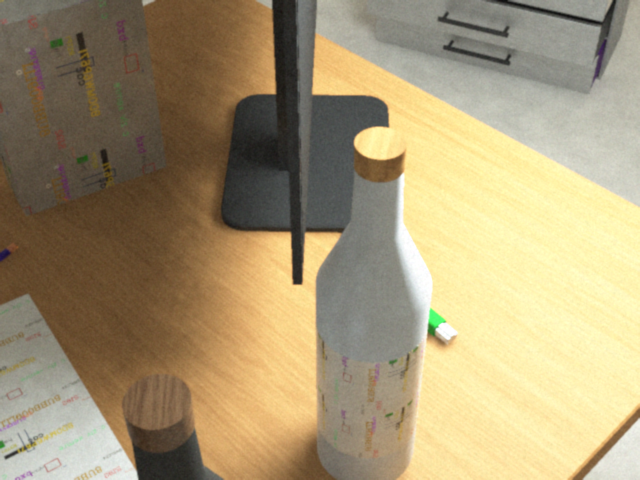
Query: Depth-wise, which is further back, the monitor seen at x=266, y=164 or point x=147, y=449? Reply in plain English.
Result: Looks like the monitor seen at x=266, y=164.
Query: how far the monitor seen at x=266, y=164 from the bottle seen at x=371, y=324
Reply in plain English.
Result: Roughly 0.424 meters.
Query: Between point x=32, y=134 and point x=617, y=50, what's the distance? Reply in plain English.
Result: That's roughly 1.707 meters.
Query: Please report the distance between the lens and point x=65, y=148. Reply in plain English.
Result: Point x=65, y=148 sits about 0.926 meters away.
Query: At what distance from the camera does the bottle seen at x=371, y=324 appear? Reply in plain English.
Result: It's about 0.600 meters away.
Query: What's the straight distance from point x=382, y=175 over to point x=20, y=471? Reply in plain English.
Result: About 0.394 meters.
